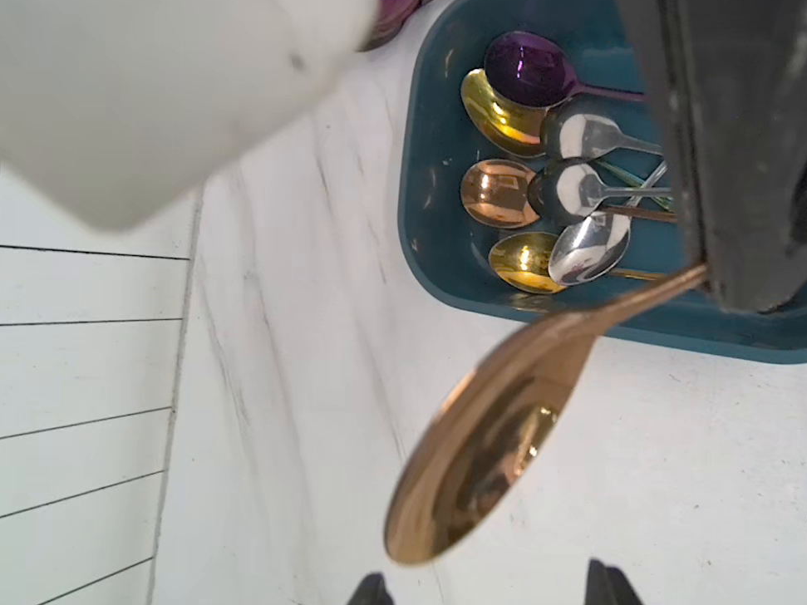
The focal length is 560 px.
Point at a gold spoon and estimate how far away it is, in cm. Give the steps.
Pixel: (509, 122)
Opposite edges: (461, 89), (540, 139)
Apparent size = sqrt((540 - 461)**2 + (139 - 89)**2) = 93 px
Real size ~ 5.3 cm
Distance from the camera = focal length * real size / apparent size = 560 * 5.3 / 93 = 31.9 cm
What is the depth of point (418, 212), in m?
0.32
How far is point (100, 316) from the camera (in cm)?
46.4
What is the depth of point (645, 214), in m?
0.30
